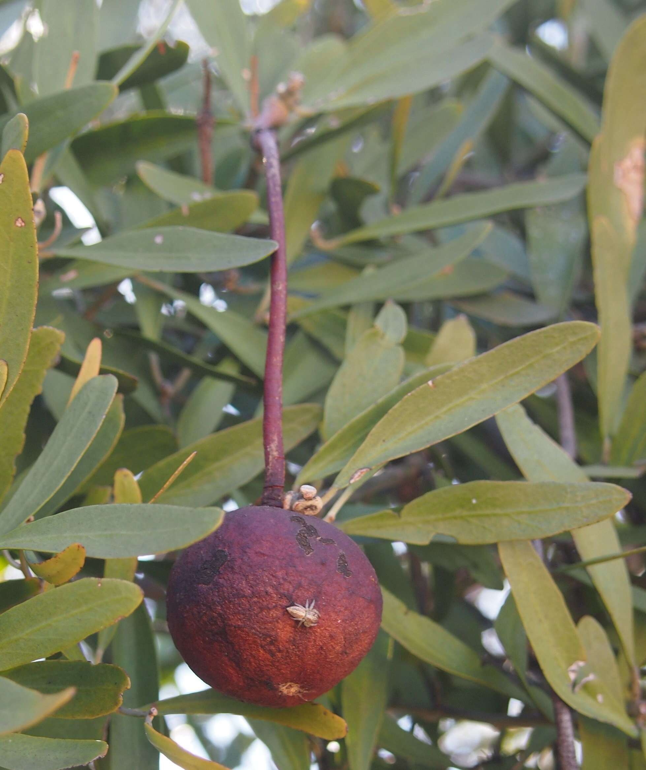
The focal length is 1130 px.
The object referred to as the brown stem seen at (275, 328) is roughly 7 centimeters long.
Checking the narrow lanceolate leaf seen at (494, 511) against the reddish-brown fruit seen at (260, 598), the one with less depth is the reddish-brown fruit.
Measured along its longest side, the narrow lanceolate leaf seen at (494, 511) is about 6 centimeters.
